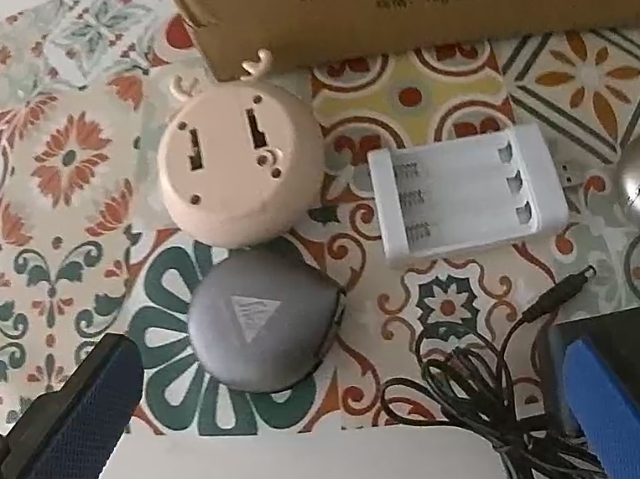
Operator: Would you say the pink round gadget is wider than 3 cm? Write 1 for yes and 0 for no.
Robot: 1
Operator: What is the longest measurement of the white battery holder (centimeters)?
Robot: About 7.4 cm.
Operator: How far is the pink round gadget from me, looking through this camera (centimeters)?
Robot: About 19.6 cm.
